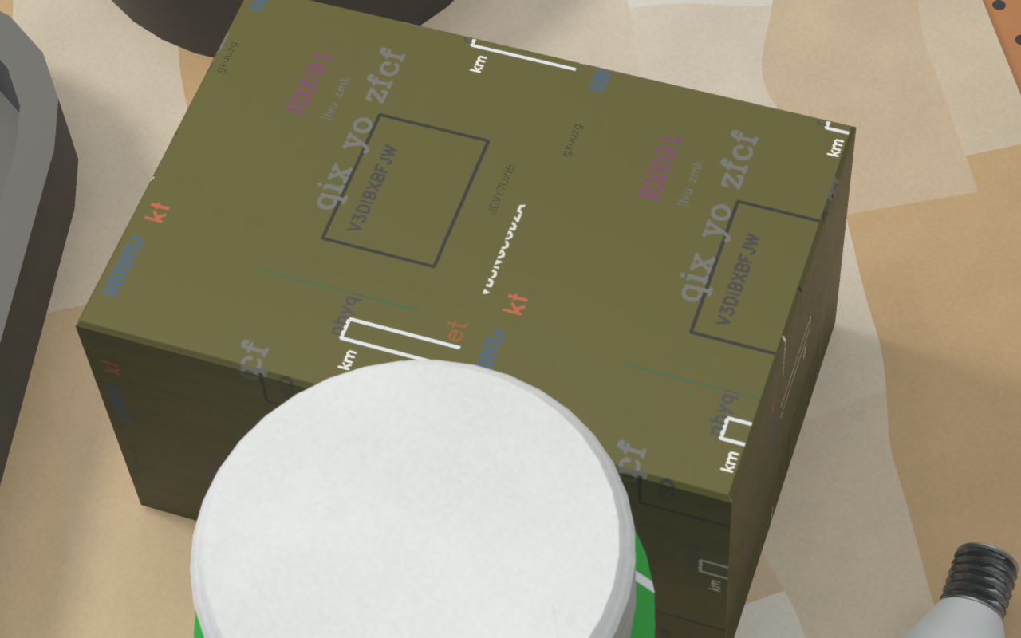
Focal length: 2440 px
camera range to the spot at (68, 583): 458 millimeters
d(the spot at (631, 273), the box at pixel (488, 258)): 25 millimeters
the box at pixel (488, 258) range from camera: 415 millimeters
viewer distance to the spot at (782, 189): 420 millimeters
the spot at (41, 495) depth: 468 millimeters
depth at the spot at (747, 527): 418 millimeters
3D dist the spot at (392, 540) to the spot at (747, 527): 126 millimeters
